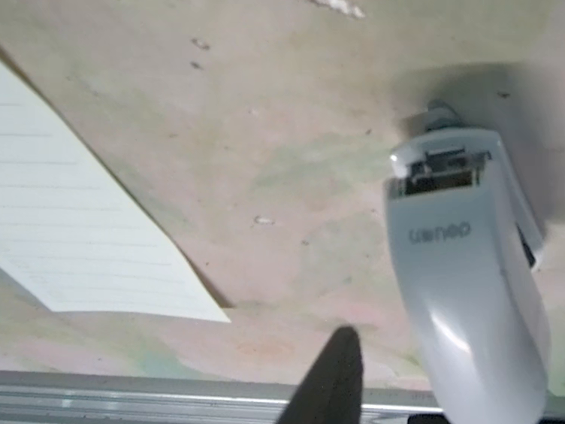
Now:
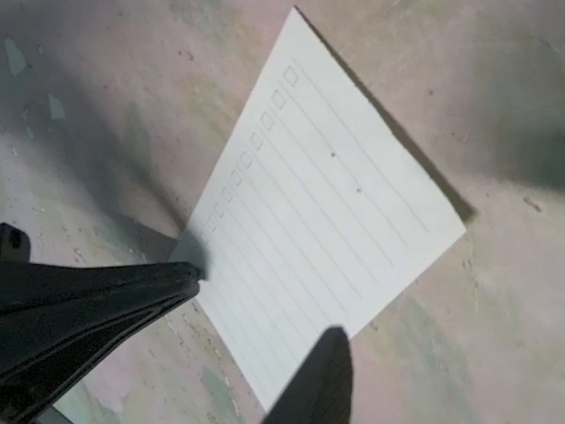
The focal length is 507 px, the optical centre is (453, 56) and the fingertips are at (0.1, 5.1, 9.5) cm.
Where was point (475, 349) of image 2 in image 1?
[132, 152]
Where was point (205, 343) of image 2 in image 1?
out of view
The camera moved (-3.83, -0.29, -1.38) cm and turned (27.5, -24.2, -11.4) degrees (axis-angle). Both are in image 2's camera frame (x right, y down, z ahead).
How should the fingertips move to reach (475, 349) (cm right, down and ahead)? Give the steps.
Same point in image 1: (132, 152)
Lens distortion: small
With the camera's turn undone = (132, 152) rotated by (-27.5, 24.2, 11.4) degrees = (314, 357)
Shift in x = 314 - 475 = -161 px
Pixels from centre = 314 - 453 = -139 px
Depth = (focal length * move right - pixels from centre * move ahead) / shift = (507 * (-3.83) - (-139) * (-1.38)) / (-161) = (-1941.81 - 191.82) / (-161) = -2133.63 / (-161) = 13.3 cm
Right of the camera ≈ 0.6 cm
Down from the camera ≈ 7.2 cm
From the fingertips = (right, down, depth) - fingertips = (0.6, 7.2, 13.3) - (0.1, 5.1, 9.5) = (0.5, 2.1, 3.8) cm
Between the fingers? no
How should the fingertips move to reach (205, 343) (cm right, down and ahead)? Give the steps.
Same point in image 1: out of view, so can't triangulate
Depth by eye ≈ 21.3 cm
Right of the camera ≈ -10.5 cm
Down from the camera ≈ 11.2 cm
From the fingertips = (right, down, depth) - fingertips = (-10.5, 11.2, 21.3) - (0.1, 5.1, 9.5) = (-10.6, 6.1, 11.8) cm
Between the fingers? no
